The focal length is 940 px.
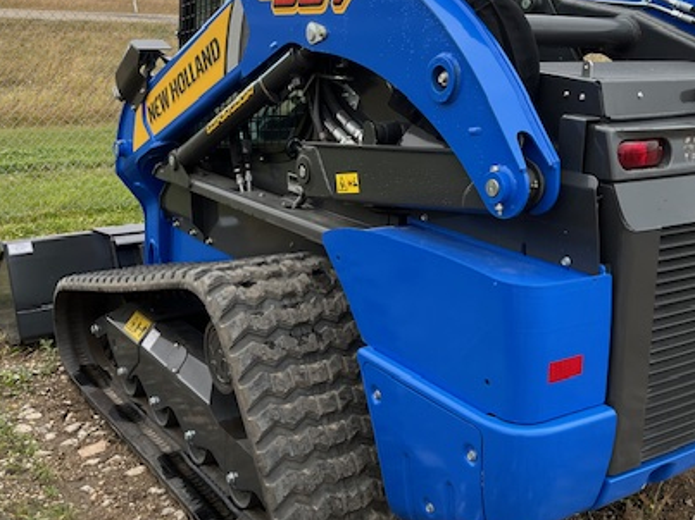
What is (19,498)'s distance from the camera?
3288 millimetres

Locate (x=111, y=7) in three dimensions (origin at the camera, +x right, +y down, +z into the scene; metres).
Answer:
(-5.58, -5.99, 22.57)

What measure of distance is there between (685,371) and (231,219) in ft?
6.12

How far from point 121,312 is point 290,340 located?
141cm

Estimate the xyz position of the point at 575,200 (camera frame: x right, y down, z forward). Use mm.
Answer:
(521, -136, 2114)

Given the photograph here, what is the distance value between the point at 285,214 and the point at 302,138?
1.07ft

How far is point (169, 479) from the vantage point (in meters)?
3.29

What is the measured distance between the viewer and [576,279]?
207 centimetres

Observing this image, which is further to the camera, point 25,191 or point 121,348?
point 25,191

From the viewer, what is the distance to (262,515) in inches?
118

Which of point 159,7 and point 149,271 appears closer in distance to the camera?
point 149,271

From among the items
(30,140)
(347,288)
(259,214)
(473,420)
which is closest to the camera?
(473,420)

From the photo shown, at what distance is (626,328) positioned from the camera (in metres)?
2.14

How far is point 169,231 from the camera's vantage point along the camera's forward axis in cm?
420

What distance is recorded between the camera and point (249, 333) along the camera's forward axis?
8.63 feet

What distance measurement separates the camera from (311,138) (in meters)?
3.09

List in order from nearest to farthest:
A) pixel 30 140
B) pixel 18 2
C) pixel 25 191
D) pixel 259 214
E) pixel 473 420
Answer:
pixel 473 420 < pixel 259 214 < pixel 25 191 < pixel 30 140 < pixel 18 2

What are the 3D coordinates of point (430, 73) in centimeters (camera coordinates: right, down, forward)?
(20, -45, 225)

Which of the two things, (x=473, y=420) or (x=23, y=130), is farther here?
(x=23, y=130)

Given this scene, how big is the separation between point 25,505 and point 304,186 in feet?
4.63

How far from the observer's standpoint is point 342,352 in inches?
107

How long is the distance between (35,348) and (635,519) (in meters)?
3.00

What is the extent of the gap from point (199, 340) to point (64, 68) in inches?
556
